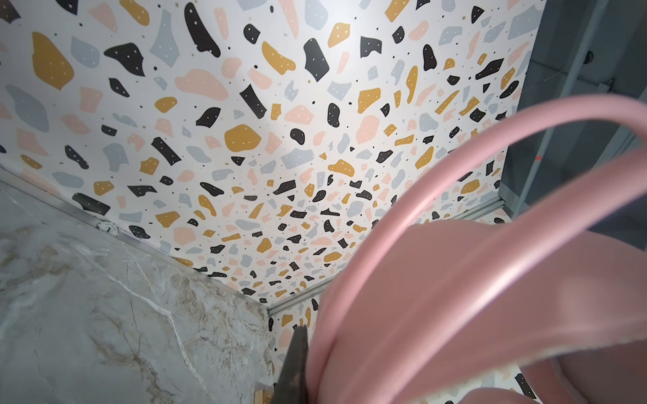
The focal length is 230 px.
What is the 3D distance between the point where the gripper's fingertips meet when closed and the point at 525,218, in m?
0.08

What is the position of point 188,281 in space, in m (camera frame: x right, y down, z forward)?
(-0.342, 0.168, 0.593)

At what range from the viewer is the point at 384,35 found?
385 millimetres

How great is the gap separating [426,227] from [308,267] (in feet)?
2.49

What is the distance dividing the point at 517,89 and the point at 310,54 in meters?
0.51

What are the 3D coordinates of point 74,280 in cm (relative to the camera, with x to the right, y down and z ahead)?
(-40.8, 10.5, 37.8)

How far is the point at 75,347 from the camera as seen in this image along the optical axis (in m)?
0.34

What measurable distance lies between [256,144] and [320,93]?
0.508 ft

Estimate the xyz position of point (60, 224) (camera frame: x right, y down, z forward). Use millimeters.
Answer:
(-448, 18, 393)

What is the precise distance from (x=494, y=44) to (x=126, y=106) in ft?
2.21

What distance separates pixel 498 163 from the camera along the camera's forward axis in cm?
69.5

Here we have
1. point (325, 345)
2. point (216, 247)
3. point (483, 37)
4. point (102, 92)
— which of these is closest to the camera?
point (325, 345)

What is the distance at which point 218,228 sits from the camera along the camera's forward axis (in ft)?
1.91

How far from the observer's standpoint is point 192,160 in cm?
44.4

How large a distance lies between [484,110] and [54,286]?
906 mm

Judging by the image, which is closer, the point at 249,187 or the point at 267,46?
the point at 267,46

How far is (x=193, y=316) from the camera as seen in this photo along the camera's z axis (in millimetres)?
561

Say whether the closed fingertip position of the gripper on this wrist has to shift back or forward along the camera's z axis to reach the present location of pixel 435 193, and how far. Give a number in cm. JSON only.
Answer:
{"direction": "back", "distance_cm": 4.0}

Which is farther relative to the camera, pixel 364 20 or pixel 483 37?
pixel 483 37

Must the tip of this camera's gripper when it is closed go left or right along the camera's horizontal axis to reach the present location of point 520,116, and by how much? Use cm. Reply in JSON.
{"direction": "right", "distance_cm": 5.0}

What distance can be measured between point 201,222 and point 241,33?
1.280ft

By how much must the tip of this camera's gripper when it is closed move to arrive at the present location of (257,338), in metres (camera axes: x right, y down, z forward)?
(-0.204, 0.341, 0.660)

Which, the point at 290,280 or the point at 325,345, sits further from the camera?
the point at 290,280

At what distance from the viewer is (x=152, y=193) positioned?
1.542ft

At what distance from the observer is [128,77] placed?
0.33 metres

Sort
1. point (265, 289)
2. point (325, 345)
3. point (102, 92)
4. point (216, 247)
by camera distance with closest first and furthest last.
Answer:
1. point (325, 345)
2. point (102, 92)
3. point (216, 247)
4. point (265, 289)

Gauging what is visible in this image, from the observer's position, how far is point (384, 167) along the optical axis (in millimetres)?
590
